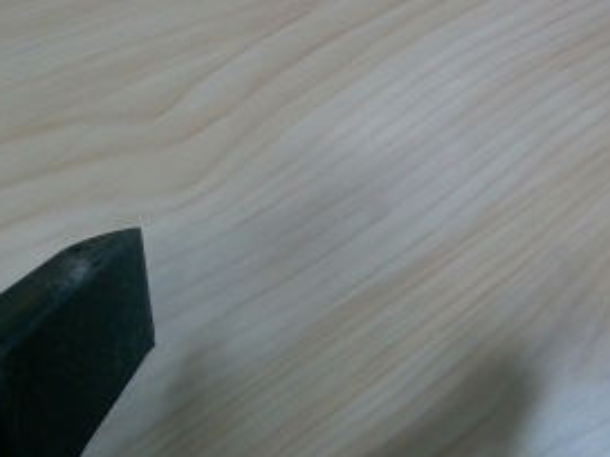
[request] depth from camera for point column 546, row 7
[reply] Somewhere near 16.3 centimeters.
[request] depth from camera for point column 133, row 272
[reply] Somewhere near 8.3 centimeters.
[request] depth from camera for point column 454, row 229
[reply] Somewhere near 12.7 centimeters.
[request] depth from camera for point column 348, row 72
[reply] Somewhere near 15.1 centimeters.
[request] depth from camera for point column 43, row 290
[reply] Somewhere near 6.8 centimeters.
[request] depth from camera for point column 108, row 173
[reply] Somewhere near 13.8 centimeters.
